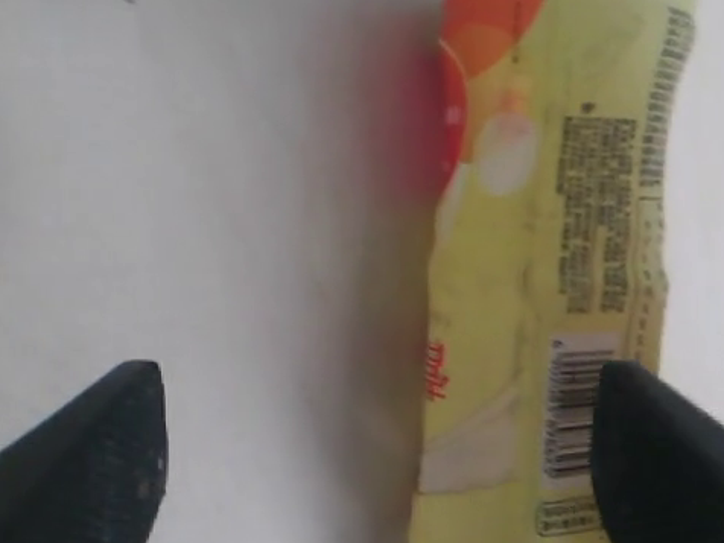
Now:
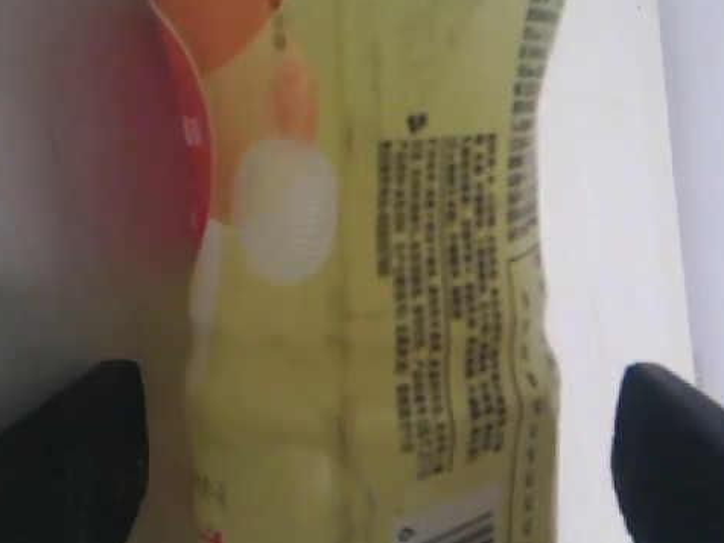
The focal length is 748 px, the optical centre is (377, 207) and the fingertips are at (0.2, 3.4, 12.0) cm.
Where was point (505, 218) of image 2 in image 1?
[638, 172]
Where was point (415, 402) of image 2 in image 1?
[570, 268]
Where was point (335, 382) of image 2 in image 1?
[524, 250]
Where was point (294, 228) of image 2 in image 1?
[508, 164]
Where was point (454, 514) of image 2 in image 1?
[588, 342]
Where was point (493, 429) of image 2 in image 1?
[618, 296]
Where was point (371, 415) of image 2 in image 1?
[543, 271]
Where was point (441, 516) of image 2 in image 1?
[580, 340]
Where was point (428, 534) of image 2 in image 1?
[571, 349]
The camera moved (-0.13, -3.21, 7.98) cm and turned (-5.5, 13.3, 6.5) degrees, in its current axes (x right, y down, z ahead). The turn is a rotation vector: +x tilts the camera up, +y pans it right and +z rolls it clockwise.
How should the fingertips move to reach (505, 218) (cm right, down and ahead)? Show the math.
In image 1: (638, 172)
Lens distortion: small
Corrected for the turn = (638, 172) rotated by (5.5, -13.3, -6.5) degrees = (447, 84)
Parallax in y = 84 - 218 = -134 px
Pixels from centre = 84 - 207 = -123 px
Depth = (focal length · move down - pixels from centre · move ahead) / parallax = (748 · (-3.21) - (-123) · 7.98) / (-134) = (-2401.08 - (-981.54)) / (-134) = -1419.54 / (-134) = 10.6 cm
Right of the camera = (x - centre x) · depth / focal length = (505 - 377) · 10.6 / 748 = 1.8 cm
Down from the camera = (y - centre y) · depth / focal length = (218 - 207) · 10.6 / 748 = 0.2 cm
Offset = (right, down, depth) - fingertips = (1.8, 0.2, 10.6) - (0.2, 3.4, 12.0) = (1.6, -3.2, -1.4) cm
Between the fingers? no
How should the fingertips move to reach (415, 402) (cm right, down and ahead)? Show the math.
In image 1: (570, 268)
Lens distortion: small
Corrected for the turn = (570, 268) rotated by (5.5, -13.3, -6.5) degrees = (394, 183)
Parallax in y = 183 - 402 = -219 px
Pixels from centre = 183 - 207 = -24 px
Depth = (focal length · move down - pixels from centre · move ahead) / parallax = (748 · (-3.21) - (-24) · 7.98) / (-219) = (-2401.08 - (-191.52)) / (-219) = -2209.56 / (-219) = 10.1 cm
Right of the camera = (x - centre x) · depth / focal length = (415 - 377) · 10.1 / 748 = 0.5 cm
Down from the camera = (y - centre y) · depth / focal length = (402 - 207) · 10.1 / 748 = 2.6 cm
Offset = (right, down, depth) - fingertips = (0.5, 2.6, 10.1) - (0.2, 3.4, 12.0) = (0.3, -0.8, -1.9) cm
Between the fingers? maybe
